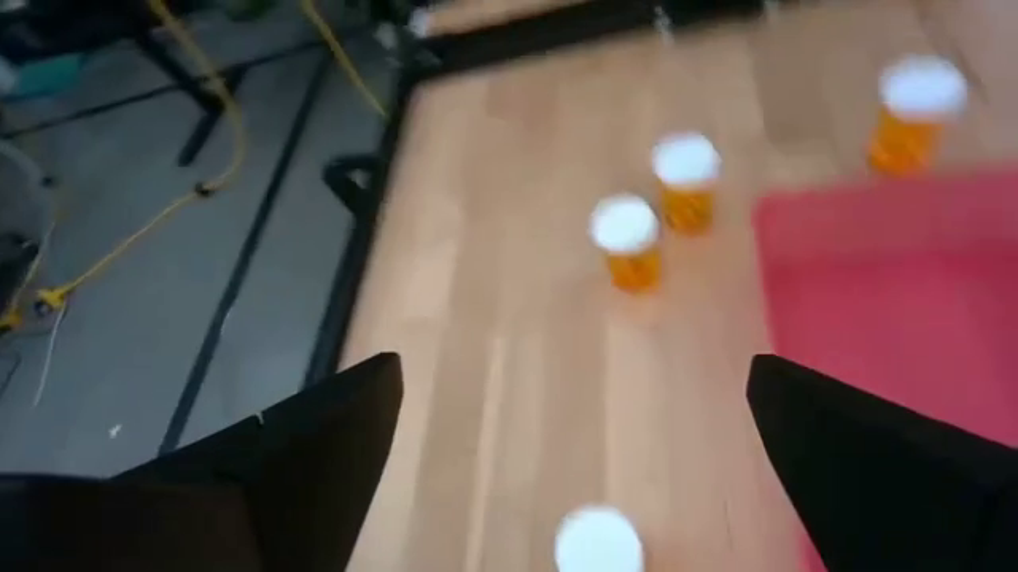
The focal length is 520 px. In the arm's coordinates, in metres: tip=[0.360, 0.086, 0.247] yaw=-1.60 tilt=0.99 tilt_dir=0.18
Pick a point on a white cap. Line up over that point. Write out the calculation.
White cap: pixel (598, 547)
Where the gripper would land: (660, 551)
Offset right in the picture ≈ -0.027 m
Offset up in the picture ≈ -0.005 m
Picture right, in the arm's axes = (cos(yaw), sin(yaw)) = (cos(-1.60), sin(-1.60)) = (-0.029, -1.000)
Picture up, in the arm's axes = (-sin(yaw), cos(yaw)) = (1.000, -0.029)
Move = offset right × picture right + offset up × picture up = -0.027 × (-0.029, -1.000) + (-0.005) × (1.000, -0.029) = (-0.004, 0.027) m
Target = tip + move = (0.360, 0.086) + (-0.004, 0.027) = (0.356, 0.113) m
Length of the move = √((-0.004)² + 0.027²) = 0.027 m
Lined up already (within 0.02 m)? 0.027 ≥ 0.02, so no
